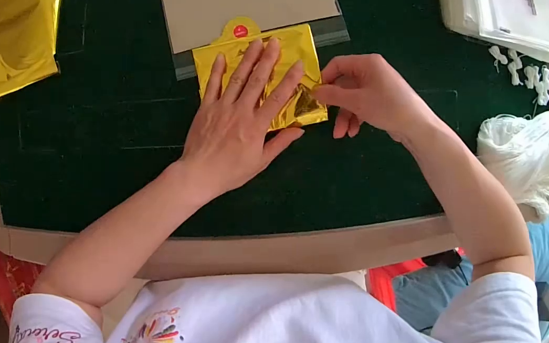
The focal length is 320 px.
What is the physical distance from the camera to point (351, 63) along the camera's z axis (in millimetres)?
299

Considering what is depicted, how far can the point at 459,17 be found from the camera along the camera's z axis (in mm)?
320

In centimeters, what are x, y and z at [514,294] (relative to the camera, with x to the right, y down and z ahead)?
(22.6, 12.5, 22.5)

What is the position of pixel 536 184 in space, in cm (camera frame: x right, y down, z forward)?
(39.9, 3.6, 37.1)

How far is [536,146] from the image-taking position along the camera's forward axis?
1.066 feet

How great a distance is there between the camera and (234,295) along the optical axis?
29.9 cm

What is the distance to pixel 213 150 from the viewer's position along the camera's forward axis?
300 millimetres

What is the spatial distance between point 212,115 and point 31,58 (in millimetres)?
232

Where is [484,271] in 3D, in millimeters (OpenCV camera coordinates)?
(231, 118, 290)

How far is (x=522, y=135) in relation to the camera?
33.9 centimetres

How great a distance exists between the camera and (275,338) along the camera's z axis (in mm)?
248

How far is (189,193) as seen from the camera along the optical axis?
300mm

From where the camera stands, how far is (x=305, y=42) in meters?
0.312
